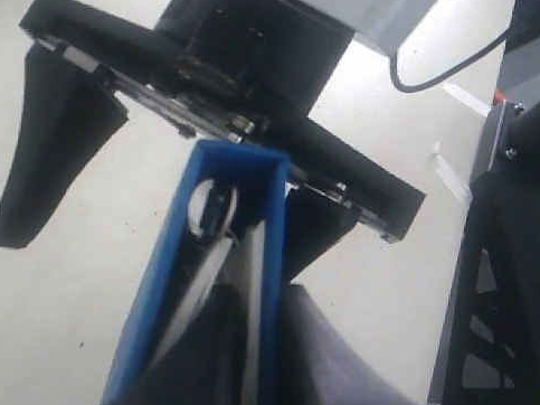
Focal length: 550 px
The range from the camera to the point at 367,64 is 0.556 m.
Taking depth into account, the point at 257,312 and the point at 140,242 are 0.247 m apart.
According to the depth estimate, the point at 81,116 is 0.180 m from the camera.
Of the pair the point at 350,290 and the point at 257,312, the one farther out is the point at 350,290.
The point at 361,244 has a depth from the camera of 0.420 m.
